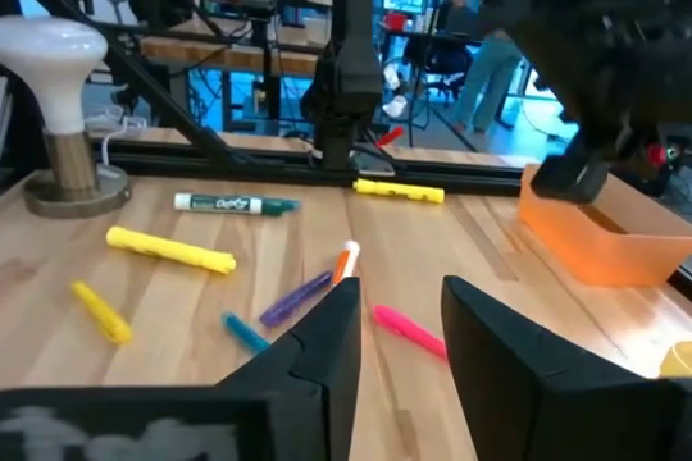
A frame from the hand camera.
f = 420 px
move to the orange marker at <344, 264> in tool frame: Left: 3.5 cm, down: 11.3 cm and forward: 25.5 cm.
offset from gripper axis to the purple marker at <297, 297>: Left: 7.1 cm and down: 12.2 cm.
